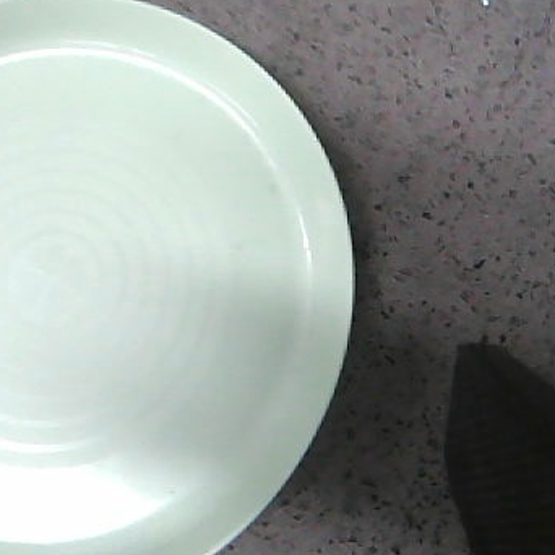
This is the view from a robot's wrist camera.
Counting only the direction the gripper points, the plate at pixel x=39, y=291 is ahead of the jaw tips by 133 millimeters.
To center on the plate at pixel x=39, y=291, the arm must translate left.
